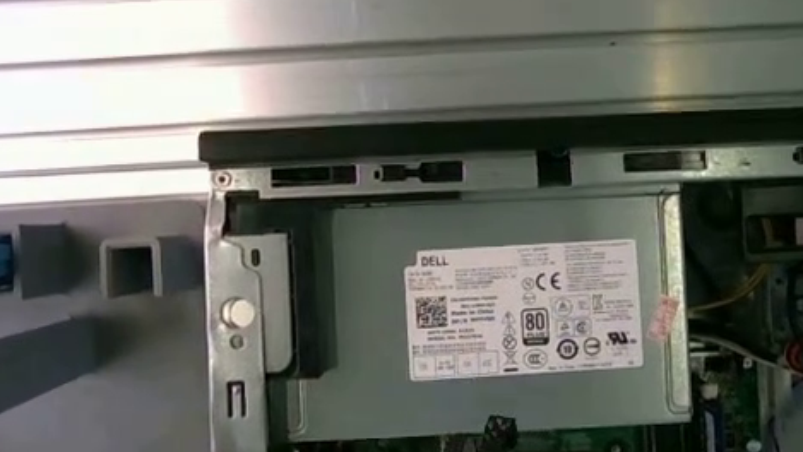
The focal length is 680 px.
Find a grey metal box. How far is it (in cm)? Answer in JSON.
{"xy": [363, 398], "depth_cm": 22.1}
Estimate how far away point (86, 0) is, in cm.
38.0
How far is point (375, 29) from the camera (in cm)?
38.3
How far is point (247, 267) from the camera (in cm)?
20.9
